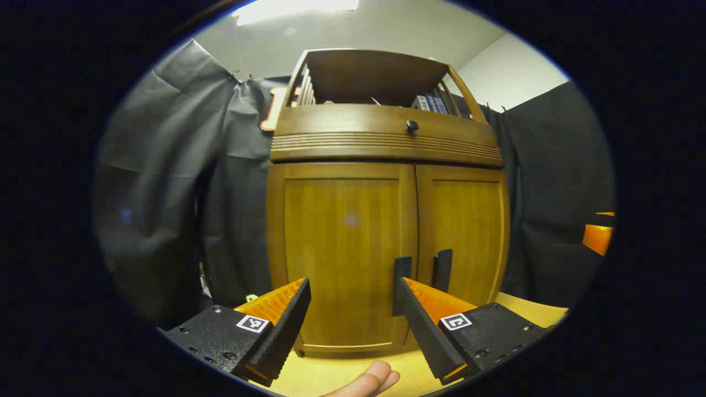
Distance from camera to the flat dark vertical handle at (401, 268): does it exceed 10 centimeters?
Yes.
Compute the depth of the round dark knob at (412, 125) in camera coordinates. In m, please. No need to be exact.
0.29
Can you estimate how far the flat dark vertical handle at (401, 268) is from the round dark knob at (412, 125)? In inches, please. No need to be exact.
11
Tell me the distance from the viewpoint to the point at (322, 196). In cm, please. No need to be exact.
28
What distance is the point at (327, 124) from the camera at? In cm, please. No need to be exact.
31
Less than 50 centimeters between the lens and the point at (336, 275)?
Yes.
